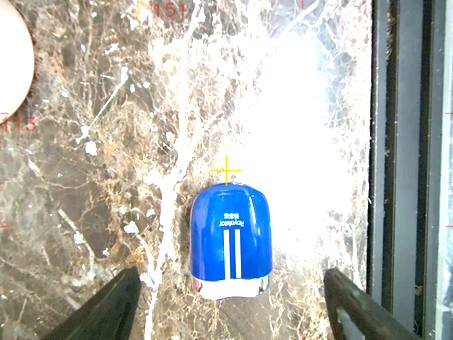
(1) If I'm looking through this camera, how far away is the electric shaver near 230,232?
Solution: roughly 11.9 cm
